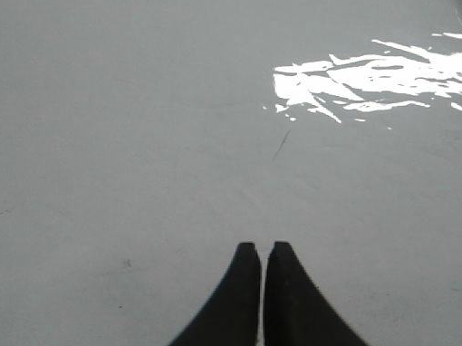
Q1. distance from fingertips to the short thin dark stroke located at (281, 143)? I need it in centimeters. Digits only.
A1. 10.4

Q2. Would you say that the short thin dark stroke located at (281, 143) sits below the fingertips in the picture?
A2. no

